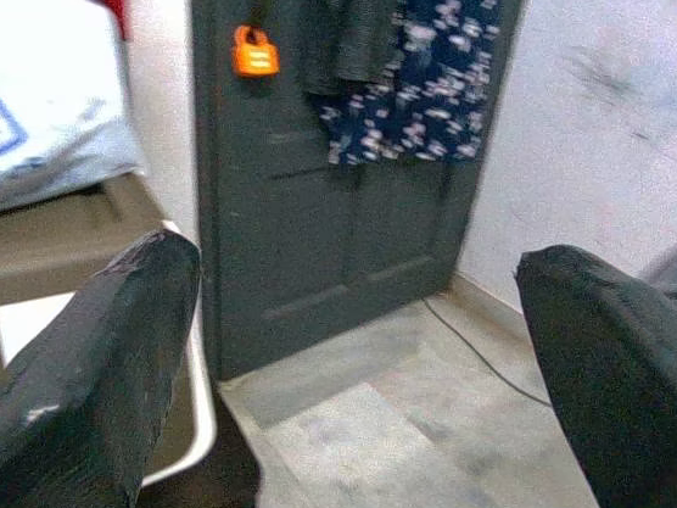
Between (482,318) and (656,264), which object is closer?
(656,264)

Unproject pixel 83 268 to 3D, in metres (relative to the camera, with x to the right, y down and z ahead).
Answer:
(-0.176, 0.010, 0.333)

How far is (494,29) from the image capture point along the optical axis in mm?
993

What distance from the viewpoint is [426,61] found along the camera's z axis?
3.238 ft

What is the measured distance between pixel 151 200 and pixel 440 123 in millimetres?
769

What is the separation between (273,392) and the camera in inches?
44.28

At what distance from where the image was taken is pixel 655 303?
0.07m

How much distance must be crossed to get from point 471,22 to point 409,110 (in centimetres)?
20.0

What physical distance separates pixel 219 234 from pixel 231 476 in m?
0.53

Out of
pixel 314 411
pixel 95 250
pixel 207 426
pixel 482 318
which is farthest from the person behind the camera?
pixel 482 318

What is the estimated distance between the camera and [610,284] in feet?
0.26

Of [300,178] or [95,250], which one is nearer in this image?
[95,250]

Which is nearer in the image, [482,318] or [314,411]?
[314,411]

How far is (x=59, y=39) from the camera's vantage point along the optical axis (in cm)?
39.9

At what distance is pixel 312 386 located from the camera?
45.19 inches

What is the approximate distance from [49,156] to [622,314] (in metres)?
0.42

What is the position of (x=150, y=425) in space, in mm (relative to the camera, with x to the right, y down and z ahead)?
(-30, 27, 78)

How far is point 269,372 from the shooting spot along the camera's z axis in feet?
3.86

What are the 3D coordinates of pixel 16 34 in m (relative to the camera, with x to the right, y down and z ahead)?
(-0.256, -0.174, 0.375)

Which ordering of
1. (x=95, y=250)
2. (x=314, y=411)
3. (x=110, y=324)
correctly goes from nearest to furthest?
(x=110, y=324) < (x=95, y=250) < (x=314, y=411)

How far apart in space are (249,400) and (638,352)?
43.57 inches

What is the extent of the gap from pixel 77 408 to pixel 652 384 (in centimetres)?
7.1

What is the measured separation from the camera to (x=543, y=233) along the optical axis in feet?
4.07
